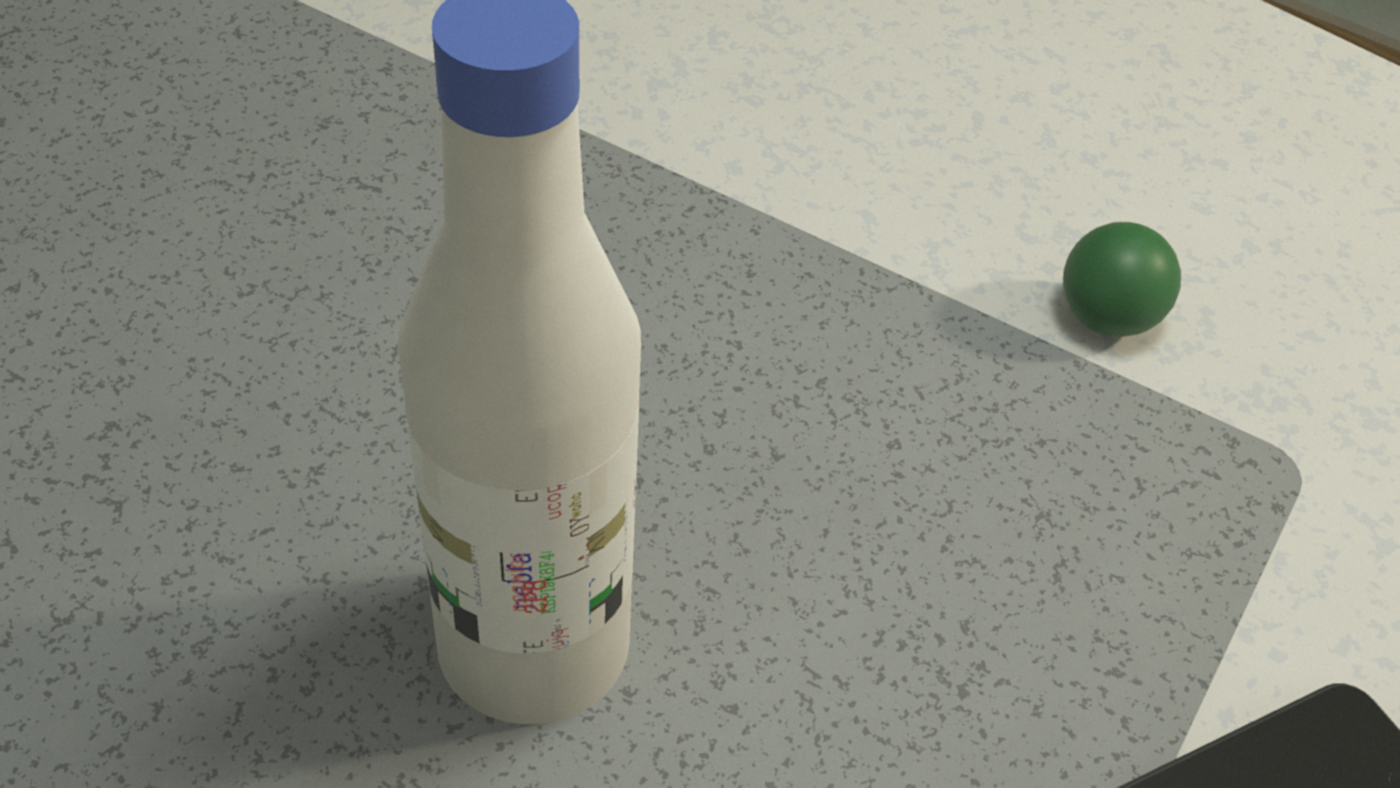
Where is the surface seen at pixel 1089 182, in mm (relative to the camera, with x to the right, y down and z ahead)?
(162, -88, 657)

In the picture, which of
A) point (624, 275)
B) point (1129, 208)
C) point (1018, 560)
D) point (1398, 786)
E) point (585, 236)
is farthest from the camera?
point (1129, 208)

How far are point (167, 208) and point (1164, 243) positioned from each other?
379 mm

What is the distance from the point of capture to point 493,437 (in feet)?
1.229

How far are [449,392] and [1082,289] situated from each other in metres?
0.288

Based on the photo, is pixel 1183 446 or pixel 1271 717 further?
pixel 1183 446

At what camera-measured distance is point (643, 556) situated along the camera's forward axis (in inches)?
20.41

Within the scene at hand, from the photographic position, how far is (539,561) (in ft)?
1.355

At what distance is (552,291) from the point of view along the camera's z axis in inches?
14.07

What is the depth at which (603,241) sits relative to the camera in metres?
0.616

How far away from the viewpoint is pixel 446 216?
1.161 feet

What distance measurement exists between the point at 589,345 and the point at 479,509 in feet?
0.188

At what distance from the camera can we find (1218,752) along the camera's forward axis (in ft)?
1.551

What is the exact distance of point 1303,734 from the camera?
1.570 feet

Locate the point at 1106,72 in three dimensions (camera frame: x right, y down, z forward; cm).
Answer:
(18.2, -14.4, 70.7)

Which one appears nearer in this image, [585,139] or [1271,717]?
[1271,717]

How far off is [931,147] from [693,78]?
10.8 centimetres
